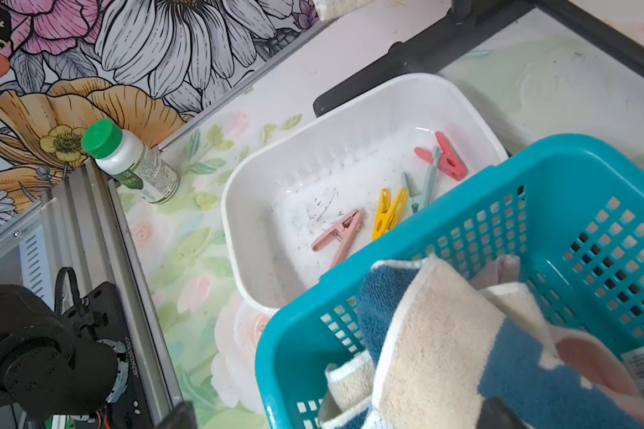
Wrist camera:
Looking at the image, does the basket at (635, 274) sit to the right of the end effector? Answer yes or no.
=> yes
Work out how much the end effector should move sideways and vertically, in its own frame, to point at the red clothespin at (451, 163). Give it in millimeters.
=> 111 millimetres to the right and 45 millimetres down
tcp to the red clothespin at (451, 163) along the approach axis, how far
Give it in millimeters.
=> approx. 284 millimetres
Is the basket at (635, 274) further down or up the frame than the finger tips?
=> up
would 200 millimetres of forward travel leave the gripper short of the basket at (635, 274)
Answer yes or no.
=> no
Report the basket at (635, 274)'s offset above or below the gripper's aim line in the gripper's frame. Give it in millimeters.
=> 57 millimetres down
